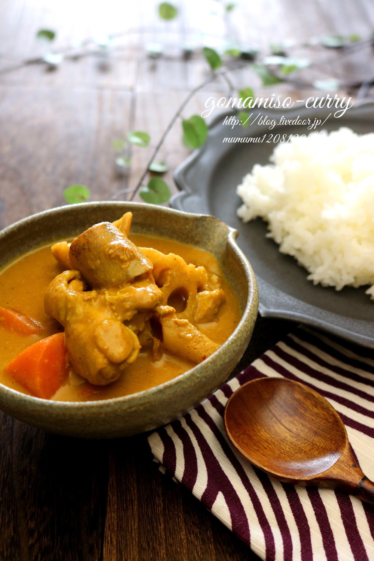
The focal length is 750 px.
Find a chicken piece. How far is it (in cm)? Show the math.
Pixel: (90, 330)
Opposite edges: (57, 277), (118, 376)
Span in pixels = √((118 − 57)² + (376 − 277)²) = 116 px
Actual span ≈ 5.7 cm
Distance from the camera = focal length × actual span ÷ span in pixels = 750 × 5.7 ÷ 116 = 36.9 cm
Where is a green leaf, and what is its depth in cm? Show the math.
Pixel: (195, 131)
Opposite edges: (194, 147), (195, 115)
Span in pixels = √((195 − 194)² + (147 − 115)²) = 32 px
Actual span ≈ 2.5 cm
Distance from the camera = focal length × actual span ÷ span in pixels = 750 × 2.5 ÷ 32 = 58.6 cm
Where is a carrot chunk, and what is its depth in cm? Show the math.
Pixel: (41, 366)
Opposite edges: (25, 387), (64, 335)
Span in pixels = √((64 − 25)² + (387 − 335)²) = 65 px
Actual span ≈ 3.3 cm
Distance from the camera = focal length × actual span ÷ span in pixels = 750 × 3.3 ÷ 65 = 38.1 cm
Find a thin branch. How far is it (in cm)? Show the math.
Pixel: (176, 116)
Opposite edges: (130, 199), (243, 64)
Span in pixels = √((243 − 130)² + (199 − 64)²) = 176 px
Actual span ≈ 15.0 cm
Distance from the camera = focal length × actual span ÷ span in pixels = 750 × 15.0 ÷ 176 = 63.9 cm
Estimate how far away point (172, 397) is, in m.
0.354
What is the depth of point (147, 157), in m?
0.613
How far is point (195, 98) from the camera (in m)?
0.701
